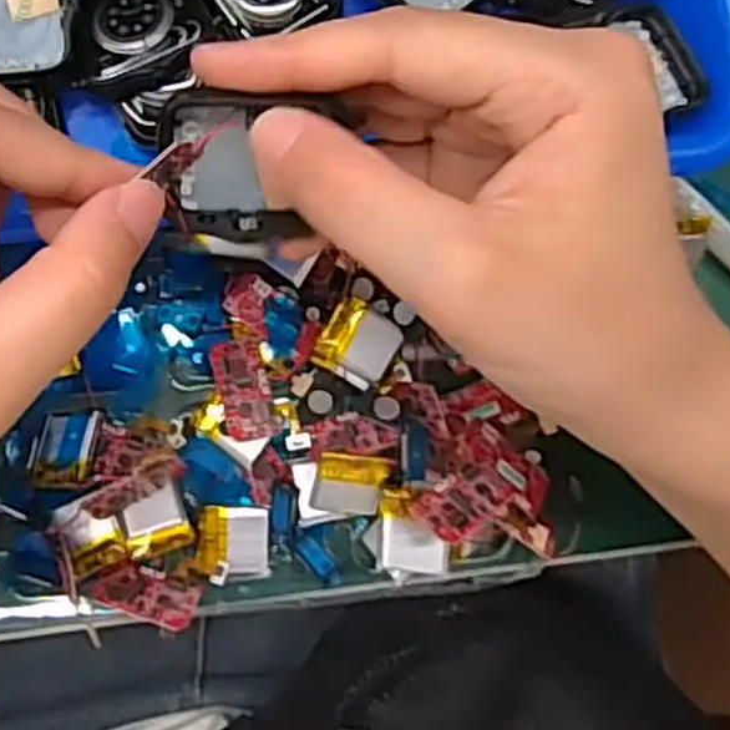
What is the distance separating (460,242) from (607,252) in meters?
0.03

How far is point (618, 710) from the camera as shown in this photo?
1.274 feet

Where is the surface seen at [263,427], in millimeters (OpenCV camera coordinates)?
(-30, 16, 264)

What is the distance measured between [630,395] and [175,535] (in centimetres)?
13.1

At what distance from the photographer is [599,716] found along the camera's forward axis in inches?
15.17

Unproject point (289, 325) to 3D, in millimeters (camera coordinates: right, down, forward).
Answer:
(-24, -13, 275)

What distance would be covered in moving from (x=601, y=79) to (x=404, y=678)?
26.5 cm

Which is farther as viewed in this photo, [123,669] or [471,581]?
[123,669]

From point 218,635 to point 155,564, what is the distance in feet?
0.71

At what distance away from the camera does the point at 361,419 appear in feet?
0.89

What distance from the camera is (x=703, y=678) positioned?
0.64m

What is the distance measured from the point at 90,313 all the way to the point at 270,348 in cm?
10.8

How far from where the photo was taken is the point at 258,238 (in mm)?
217

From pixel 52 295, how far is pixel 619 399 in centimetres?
11.4

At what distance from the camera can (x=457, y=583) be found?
28.3 cm

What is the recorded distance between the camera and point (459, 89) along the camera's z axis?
0.18m

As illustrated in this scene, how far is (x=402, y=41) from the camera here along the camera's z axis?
0.18m

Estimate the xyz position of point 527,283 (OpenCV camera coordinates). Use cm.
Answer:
(2.9, -1.7, 18.4)

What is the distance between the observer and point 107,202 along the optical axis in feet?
0.57
